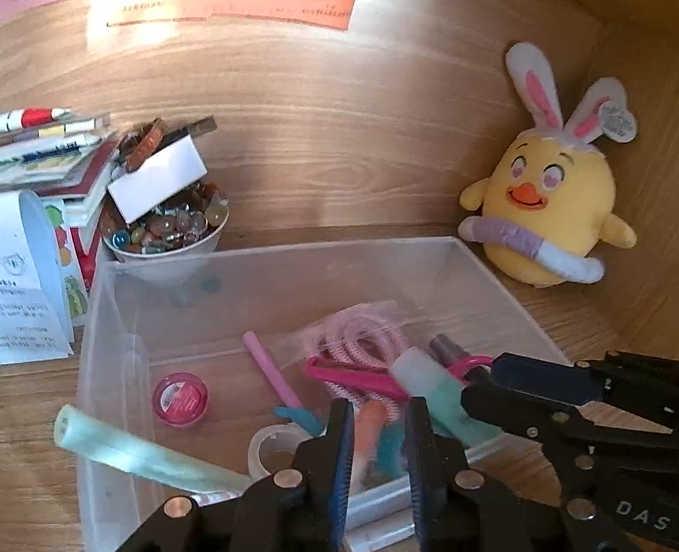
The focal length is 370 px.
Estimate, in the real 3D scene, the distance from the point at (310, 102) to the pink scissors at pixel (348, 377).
~246 mm.
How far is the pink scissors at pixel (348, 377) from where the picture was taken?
~201 mm.
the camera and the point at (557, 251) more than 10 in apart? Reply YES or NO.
YES.
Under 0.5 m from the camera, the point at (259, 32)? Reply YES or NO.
YES.
